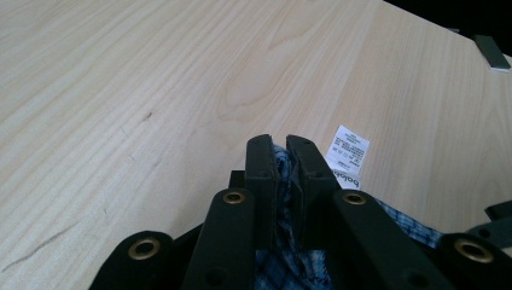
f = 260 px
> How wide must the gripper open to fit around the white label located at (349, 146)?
2.3 cm, roughly.
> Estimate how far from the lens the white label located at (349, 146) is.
Somewhere near 18.8 cm.
